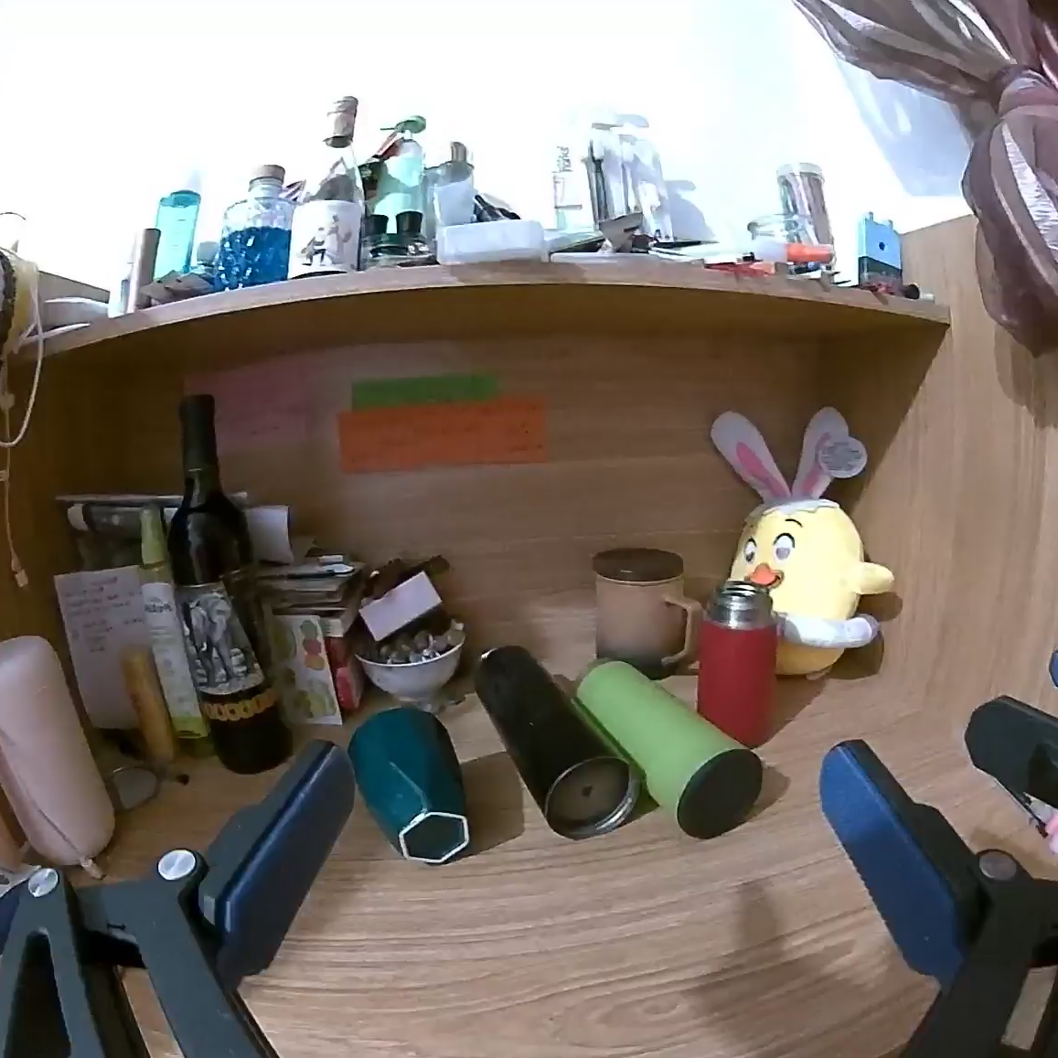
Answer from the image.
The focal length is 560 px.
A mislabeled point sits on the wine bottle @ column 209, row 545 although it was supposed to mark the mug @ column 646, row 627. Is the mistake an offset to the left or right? left
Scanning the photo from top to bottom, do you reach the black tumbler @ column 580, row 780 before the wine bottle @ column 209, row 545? no
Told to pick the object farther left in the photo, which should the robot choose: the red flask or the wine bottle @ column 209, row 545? the wine bottle
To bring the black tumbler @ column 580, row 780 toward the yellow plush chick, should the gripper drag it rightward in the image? yes
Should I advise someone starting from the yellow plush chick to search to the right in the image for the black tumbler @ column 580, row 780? no
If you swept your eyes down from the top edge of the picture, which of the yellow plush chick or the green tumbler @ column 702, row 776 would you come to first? the yellow plush chick
